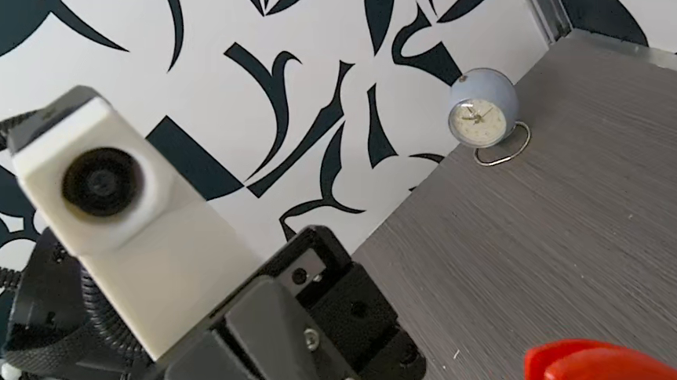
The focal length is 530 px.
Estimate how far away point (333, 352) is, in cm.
17.5
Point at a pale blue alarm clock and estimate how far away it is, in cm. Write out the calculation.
Position in the image: (481, 101)
Edge pixels: (449, 129), (519, 104)
Apparent size = √((519 - 449)² + (129 - 104)²) = 74 px
Real size ≈ 8.6 cm
Distance = focal length · real size / apparent size = 530 · 8.6 / 74 = 61.6 cm
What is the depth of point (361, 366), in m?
0.194
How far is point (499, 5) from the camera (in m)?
0.749
